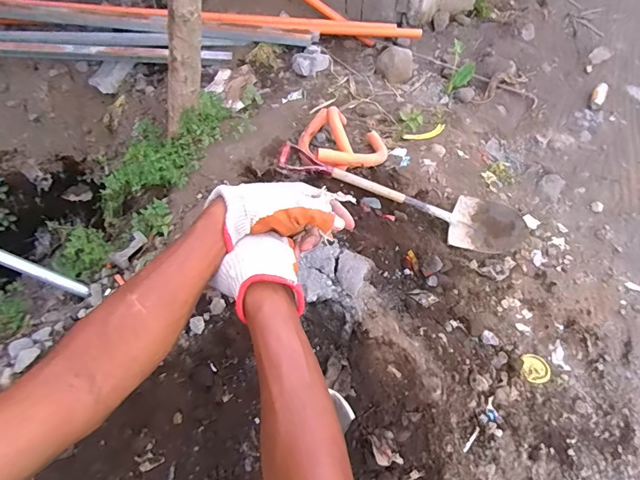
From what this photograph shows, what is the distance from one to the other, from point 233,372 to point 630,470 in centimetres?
122.3

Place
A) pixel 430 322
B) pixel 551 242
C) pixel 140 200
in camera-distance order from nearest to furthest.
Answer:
pixel 430 322, pixel 551 242, pixel 140 200

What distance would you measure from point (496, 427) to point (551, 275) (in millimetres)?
685

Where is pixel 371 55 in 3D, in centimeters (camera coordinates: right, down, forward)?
(32.5, -115.7, 254.2)

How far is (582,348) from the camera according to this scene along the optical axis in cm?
143.1

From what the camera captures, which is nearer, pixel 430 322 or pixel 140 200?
pixel 430 322

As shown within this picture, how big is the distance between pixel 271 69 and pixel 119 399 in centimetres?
230.5

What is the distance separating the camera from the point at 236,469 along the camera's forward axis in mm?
1223

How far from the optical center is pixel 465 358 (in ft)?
4.316

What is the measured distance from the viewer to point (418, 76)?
2.384m

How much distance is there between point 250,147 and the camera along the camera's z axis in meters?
1.775

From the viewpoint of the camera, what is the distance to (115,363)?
0.355 m

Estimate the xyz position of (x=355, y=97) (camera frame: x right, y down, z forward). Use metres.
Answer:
(0.193, -0.773, 2.194)

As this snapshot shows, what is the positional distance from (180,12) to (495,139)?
5.096 ft

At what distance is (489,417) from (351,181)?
0.951 m

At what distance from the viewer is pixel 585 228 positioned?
5.814 feet

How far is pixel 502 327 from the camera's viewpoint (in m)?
1.457

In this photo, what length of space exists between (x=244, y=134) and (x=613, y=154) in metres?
1.789

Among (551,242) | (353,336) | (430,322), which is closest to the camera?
(353,336)

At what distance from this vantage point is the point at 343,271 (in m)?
1.195

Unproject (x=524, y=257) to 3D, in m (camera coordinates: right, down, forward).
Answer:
(0.834, 0.070, 1.655)

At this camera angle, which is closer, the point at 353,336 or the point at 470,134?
the point at 353,336
